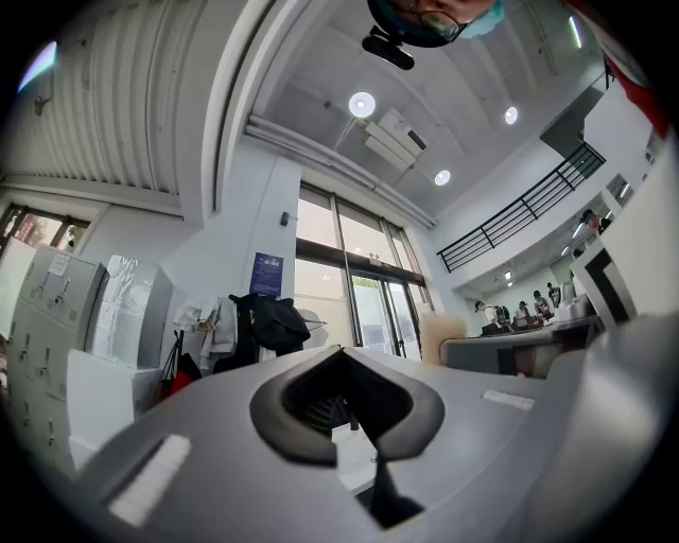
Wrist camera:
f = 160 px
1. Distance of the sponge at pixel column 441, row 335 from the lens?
Roughly 0.13 m.
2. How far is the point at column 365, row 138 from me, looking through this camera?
That's 3.29 m.
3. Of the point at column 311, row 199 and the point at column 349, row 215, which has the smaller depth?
The point at column 311, row 199 is closest.
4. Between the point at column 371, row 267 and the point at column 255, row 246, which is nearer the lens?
the point at column 255, row 246
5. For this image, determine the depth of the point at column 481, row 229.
I'd estimate 4.07 m.
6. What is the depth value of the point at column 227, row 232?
The point at column 227, row 232 sits about 1.50 m away.
